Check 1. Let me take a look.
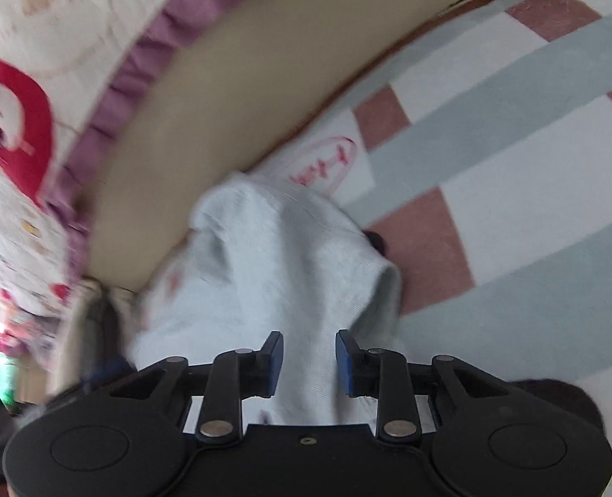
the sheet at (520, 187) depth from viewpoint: 136 mm.
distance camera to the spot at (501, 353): 119 mm.
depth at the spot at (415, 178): 194 mm.
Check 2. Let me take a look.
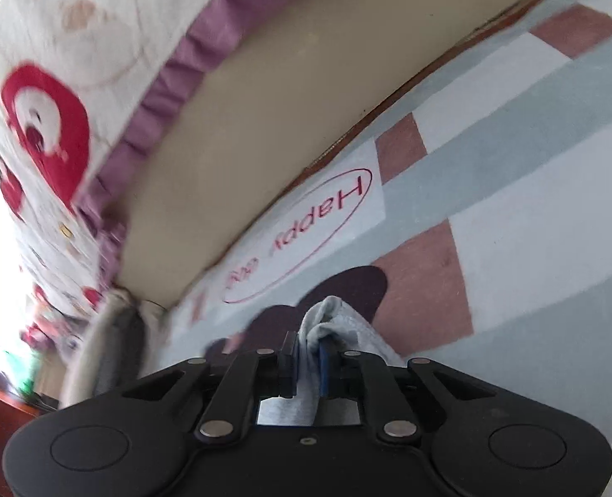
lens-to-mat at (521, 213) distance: 129 mm.
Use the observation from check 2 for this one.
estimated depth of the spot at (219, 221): 442 mm.
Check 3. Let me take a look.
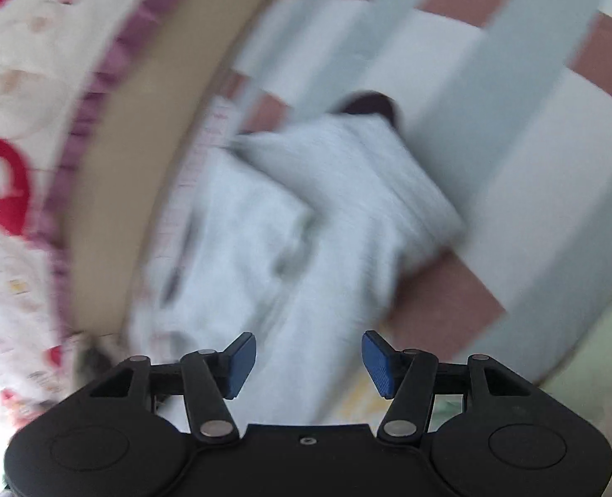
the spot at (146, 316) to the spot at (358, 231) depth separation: 366 mm.
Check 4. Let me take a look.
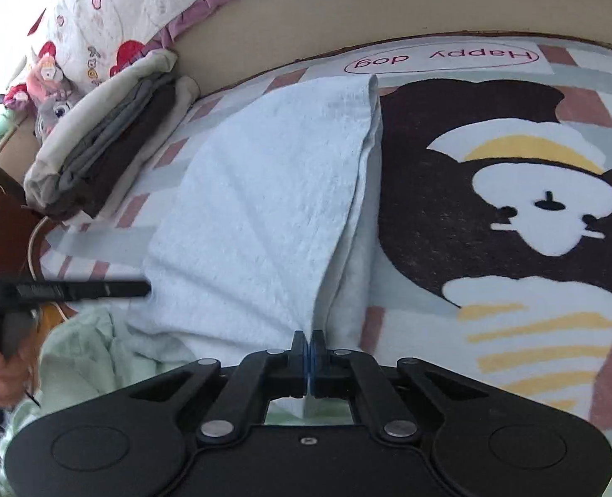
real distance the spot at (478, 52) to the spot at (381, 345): 379 mm.
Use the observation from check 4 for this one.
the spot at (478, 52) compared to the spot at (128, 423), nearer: The spot at (128, 423).
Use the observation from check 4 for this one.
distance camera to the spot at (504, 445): 43 mm.
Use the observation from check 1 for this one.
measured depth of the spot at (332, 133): 282 mm.
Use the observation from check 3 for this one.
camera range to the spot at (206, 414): 59 mm.
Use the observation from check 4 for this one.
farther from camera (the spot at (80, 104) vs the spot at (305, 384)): The spot at (80, 104).
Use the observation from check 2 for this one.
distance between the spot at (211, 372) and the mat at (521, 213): 151 mm.
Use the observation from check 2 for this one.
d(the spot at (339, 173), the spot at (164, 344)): 525 mm.
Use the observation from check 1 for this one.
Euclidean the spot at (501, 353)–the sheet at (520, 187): 85 mm.
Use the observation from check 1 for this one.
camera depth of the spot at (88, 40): 195 mm.
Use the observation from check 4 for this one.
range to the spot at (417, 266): 187 mm.
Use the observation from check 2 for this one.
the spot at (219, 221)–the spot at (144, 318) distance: 409 mm.
